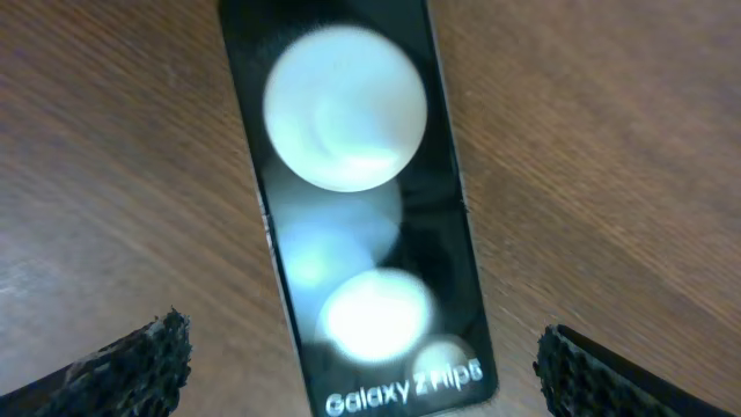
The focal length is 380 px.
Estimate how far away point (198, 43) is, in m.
0.14
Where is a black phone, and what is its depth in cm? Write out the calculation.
Location: (332, 58)
Opposite edges: (265, 218), (460, 181)
Apparent span = √((460 - 265)² + (218 - 181)²) = 198 px
Real span ≈ 7.6 cm
Depth = focal length · real span / apparent span = 380 · 7.6 / 198 = 14.6 cm
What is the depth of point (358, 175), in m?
0.14
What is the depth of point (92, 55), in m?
0.14
